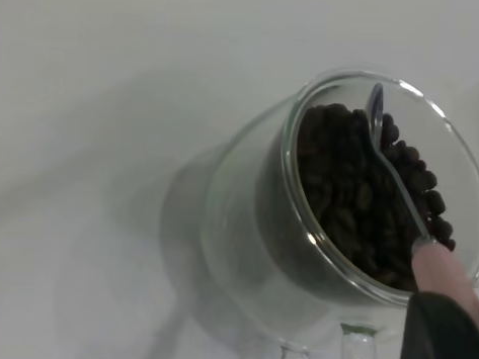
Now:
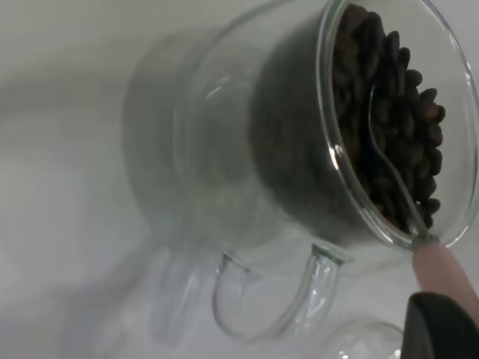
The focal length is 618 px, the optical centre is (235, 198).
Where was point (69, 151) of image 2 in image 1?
[125, 300]
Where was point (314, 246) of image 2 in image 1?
[343, 325]
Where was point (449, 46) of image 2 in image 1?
[417, 99]
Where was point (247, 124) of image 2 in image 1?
[260, 230]
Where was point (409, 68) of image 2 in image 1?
[389, 129]
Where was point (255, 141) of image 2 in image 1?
[269, 244]
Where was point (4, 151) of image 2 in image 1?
[73, 320]
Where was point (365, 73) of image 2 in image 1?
[340, 160]
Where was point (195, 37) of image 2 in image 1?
[205, 160]
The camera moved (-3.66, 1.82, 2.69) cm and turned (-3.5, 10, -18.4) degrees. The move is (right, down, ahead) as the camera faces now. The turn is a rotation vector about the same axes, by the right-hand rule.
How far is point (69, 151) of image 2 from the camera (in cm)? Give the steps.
In image 1: (125, 300)
Lens distortion: small
Corrected for the turn = (125, 300) rotated by (3.5, -10, 18.4) degrees = (-10, 207)
Disparity in x = -10 − 69 = -79 px
Pixels from centre = -10 − 235 = -245 px
Depth = (focal length × move right − pixels from centre × move ahead) / disparity = (618 × (-3.66) − (-245) × 2.69) / (-79) = (-2261.88 − (-659.05)) / (-79) = -1602.83 / (-79) = 20.3 cm
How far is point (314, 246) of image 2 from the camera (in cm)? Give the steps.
In image 1: (343, 325)
Lens distortion: small
Corrected for the turn = (343, 325) rotated by (3.5, -10, 18.4) degrees = (197, 296)
Disparity in x = 197 − 314 = -117 px
Pixels from centre = 197 − 235 = -38 px
Depth = (focal length × move right − pixels from centre × move ahead) / disparity = (618 × (-3.66) − (-38) × 2.69) / (-117) = (-2261.88 − (-102.22)) / (-117) = -2159.66 / (-117) = 18.5 cm
